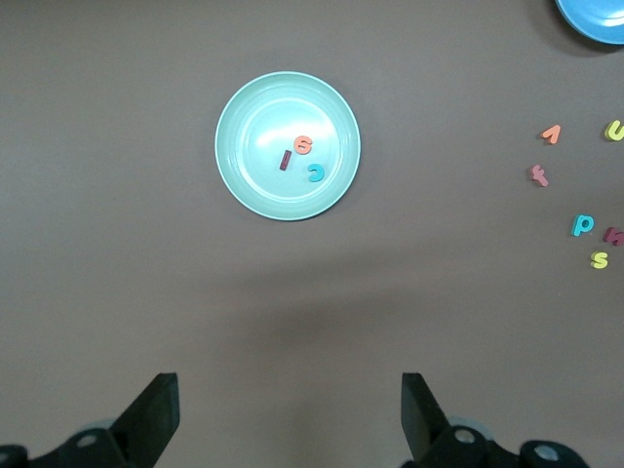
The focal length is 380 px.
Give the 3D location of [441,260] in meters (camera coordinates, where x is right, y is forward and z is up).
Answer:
(0.187, 0.561, -0.033)

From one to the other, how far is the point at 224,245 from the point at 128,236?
0.144 m

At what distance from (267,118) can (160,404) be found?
44.9 centimetres

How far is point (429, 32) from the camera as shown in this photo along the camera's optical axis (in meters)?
0.513

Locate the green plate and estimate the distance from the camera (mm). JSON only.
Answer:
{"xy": [249, 180], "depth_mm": 532}

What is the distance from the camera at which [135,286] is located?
0.567 metres

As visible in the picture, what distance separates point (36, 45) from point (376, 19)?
1.536ft

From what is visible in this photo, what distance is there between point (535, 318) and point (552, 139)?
26.6cm

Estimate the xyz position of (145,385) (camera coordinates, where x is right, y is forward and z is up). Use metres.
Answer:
(-0.267, 0.592, -0.232)

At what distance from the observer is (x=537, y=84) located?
1.718 ft

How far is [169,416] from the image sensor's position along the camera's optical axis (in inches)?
5.54

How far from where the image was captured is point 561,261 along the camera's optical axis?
0.561 meters

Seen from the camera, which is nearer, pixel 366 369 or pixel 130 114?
pixel 130 114

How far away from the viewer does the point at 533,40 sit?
0.515 m

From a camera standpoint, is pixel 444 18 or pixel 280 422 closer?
pixel 444 18

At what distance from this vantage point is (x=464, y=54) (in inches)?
20.38

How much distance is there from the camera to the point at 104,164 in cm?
54.0
